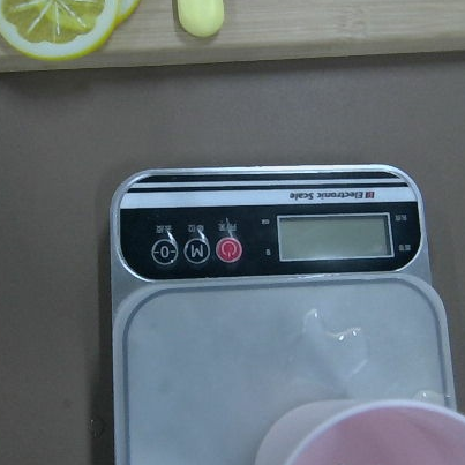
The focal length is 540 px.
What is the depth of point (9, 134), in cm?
26.3
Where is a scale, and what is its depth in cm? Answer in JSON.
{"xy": [272, 292], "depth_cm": 22.9}
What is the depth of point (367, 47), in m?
0.279
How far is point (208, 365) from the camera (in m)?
0.222
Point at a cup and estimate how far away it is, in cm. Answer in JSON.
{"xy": [334, 455], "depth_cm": 21.8}
